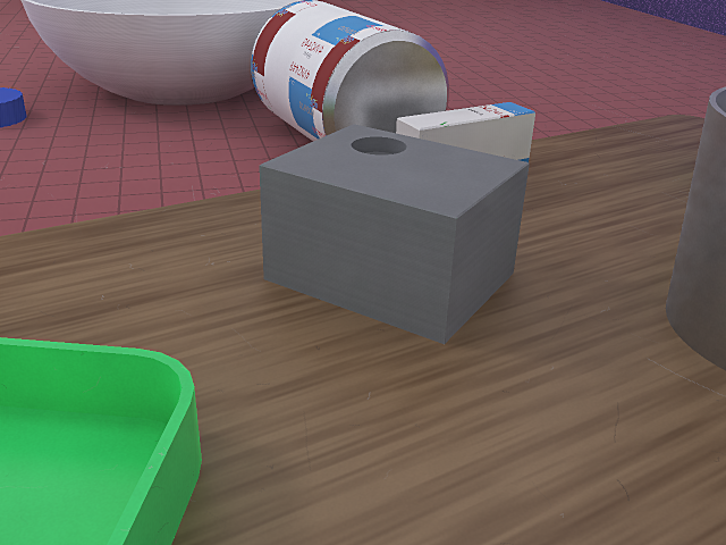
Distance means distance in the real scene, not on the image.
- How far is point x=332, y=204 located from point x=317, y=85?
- 13 cm
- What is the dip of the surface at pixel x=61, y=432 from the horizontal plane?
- 0°
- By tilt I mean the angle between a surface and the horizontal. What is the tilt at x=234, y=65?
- 55°
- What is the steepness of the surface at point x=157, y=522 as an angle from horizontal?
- 90°
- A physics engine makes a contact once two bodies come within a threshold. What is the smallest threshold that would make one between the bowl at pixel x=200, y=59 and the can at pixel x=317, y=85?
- 1 cm
